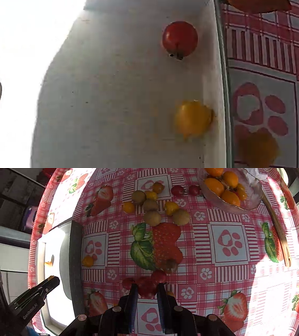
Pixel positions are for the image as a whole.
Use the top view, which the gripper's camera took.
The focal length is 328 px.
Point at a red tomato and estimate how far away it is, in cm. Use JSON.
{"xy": [180, 38], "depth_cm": 18.4}
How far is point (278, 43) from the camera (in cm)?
21.2
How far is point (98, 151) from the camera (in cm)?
17.8
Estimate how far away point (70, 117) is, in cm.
18.1
